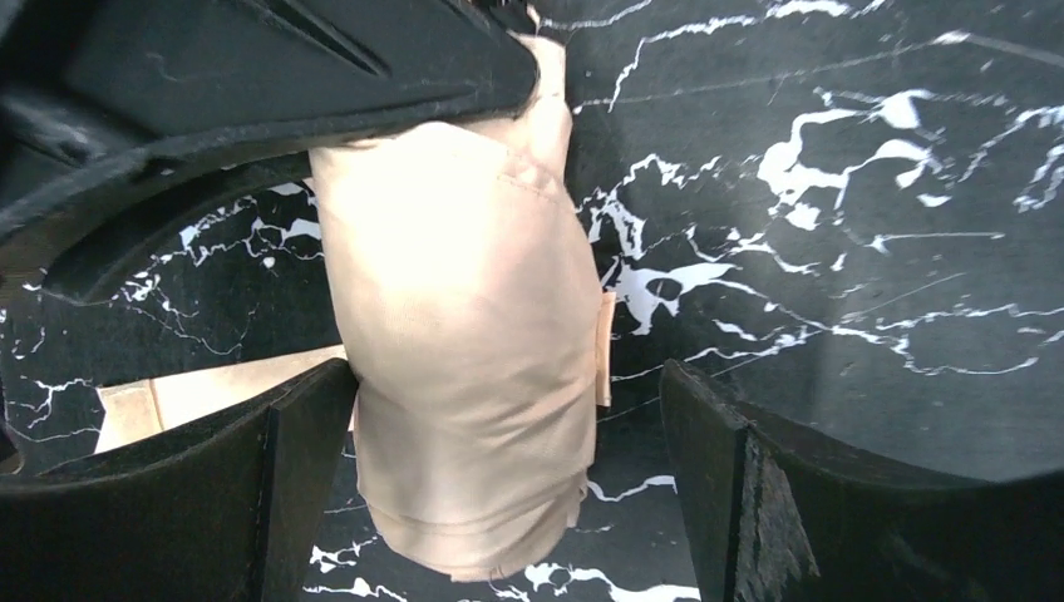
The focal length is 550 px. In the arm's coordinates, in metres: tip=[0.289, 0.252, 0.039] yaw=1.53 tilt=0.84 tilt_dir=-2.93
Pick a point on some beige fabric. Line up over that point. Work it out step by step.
Beige fabric: pixel (471, 304)
Going straight down, the gripper lands at: (504, 370)
Offset right in the image ~ 0.003 m
Offset up in the image ~ 0.020 m
Image right, in the arm's axes = (cos(yaw), sin(yaw)) = (cos(1.53), sin(1.53)) = (0.041, 0.999)
Image up, in the arm's axes = (-sin(yaw), cos(yaw)) = (-0.999, 0.041)
Move = offset right * image right + offset up * image up = 0.003 * (0.041, 0.999) + 0.020 * (-0.999, 0.041) = (-0.020, 0.004) m
Target = tip + move = (0.289, 0.252) + (-0.020, 0.004) = (0.269, 0.256) m
Length of the move = sqrt((-0.020)**2 + 0.004**2) = 0.02040 m
Lined up before moving (within 0.02 m)? 0.02040 >= 0.02, so no
